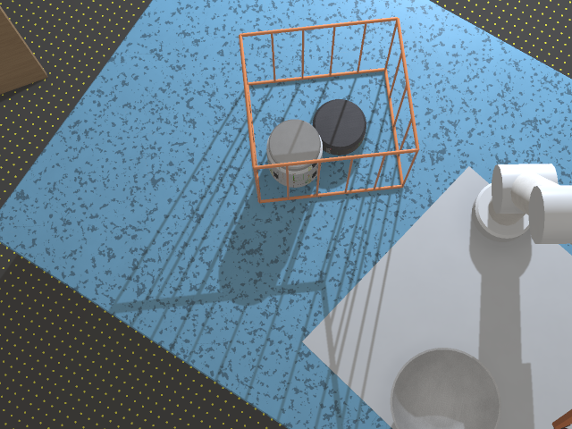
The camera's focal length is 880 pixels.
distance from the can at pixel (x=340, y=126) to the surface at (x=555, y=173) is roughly 0.3 m
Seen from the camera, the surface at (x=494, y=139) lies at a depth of 1.4 m.
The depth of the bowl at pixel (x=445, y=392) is 1.3 m.
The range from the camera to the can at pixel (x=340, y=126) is 1.4 m.
